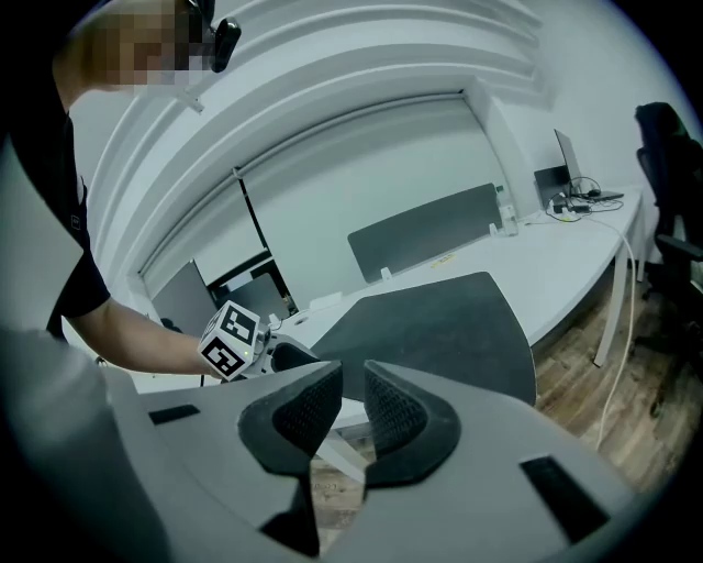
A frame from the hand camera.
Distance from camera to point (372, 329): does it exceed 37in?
No
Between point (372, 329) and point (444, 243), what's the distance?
Approx. 56.0cm
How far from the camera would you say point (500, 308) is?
Approx. 24.5cm
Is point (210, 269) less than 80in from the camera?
Yes
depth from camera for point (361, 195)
Approx. 91.7cm
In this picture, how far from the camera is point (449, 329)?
Approx. 27.0cm
